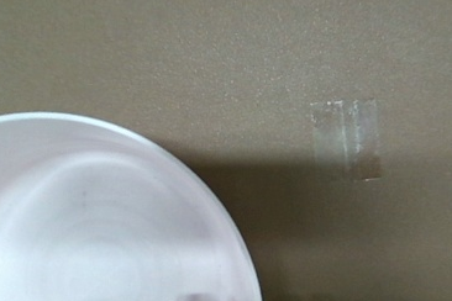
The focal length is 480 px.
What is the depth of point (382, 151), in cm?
17.1
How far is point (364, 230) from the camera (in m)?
0.172
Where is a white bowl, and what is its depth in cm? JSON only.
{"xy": [41, 237], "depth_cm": 16.9}
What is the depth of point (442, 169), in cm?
17.2
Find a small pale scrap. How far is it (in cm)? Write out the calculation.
Position in the image: (346, 123)
Endpoints: (343, 101), (348, 178)
Apparent size = √((348 − 343)² + (178 − 101)²) = 77 px
True size ≈ 2.8 cm
Depth = focal length × true size / apparent size = 480 × 2.8 / 77 = 17.5 cm
